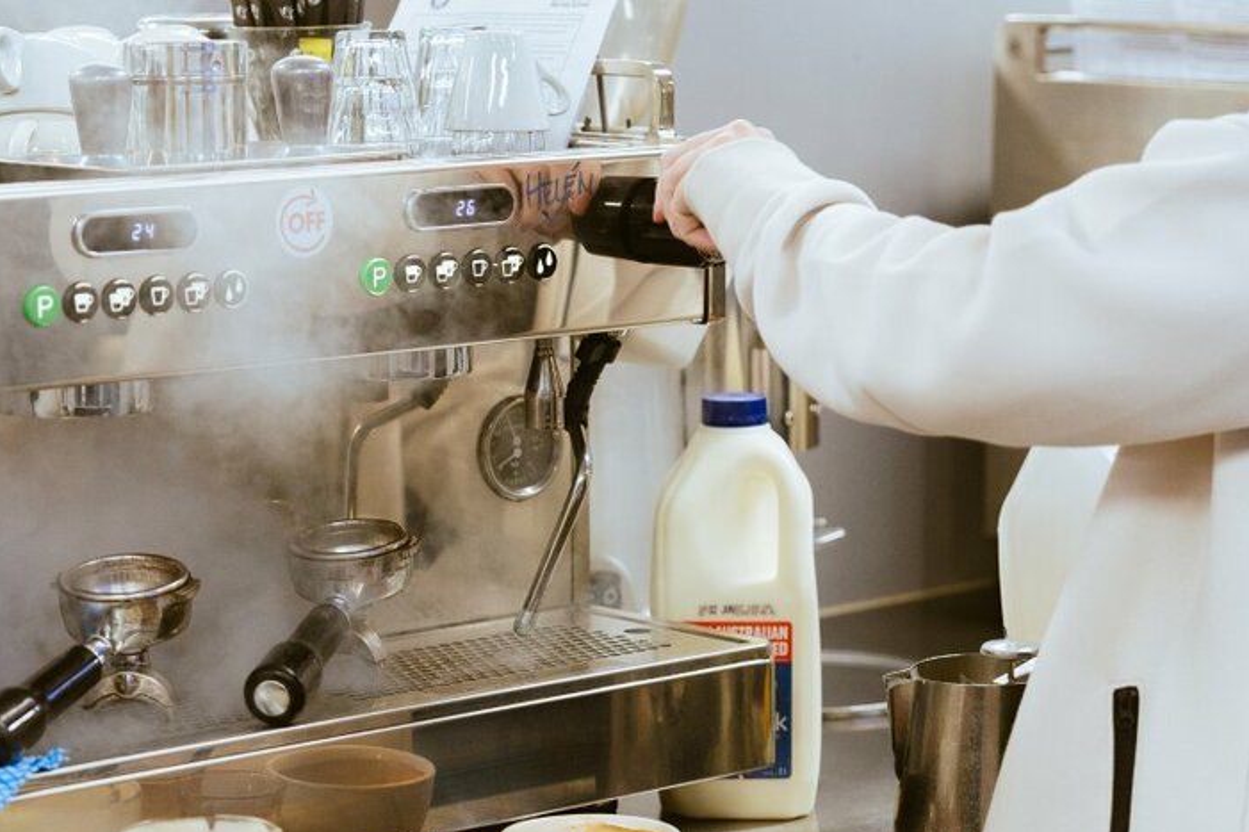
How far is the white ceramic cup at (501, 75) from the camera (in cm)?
207.0
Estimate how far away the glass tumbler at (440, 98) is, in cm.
210.8
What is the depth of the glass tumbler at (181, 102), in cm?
202.0
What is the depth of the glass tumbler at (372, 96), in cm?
210.1
